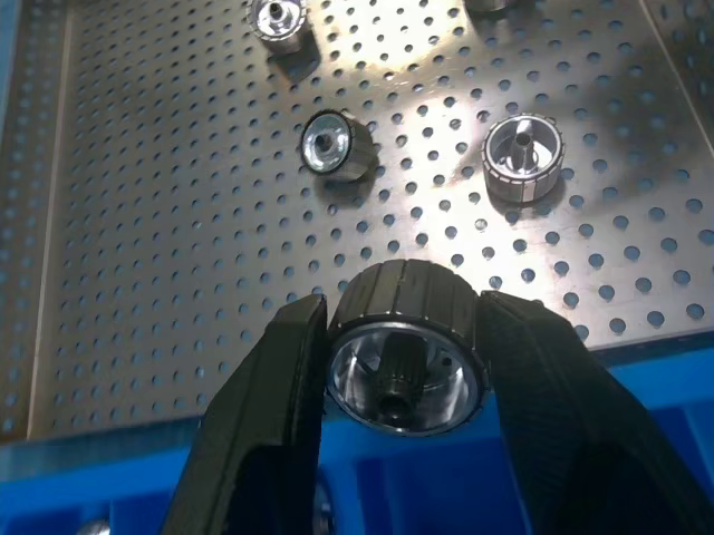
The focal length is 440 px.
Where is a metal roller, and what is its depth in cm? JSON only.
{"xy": [405, 354], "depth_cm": 9.2}
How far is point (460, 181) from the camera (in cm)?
23.0
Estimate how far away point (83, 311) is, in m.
0.289
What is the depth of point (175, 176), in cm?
29.3
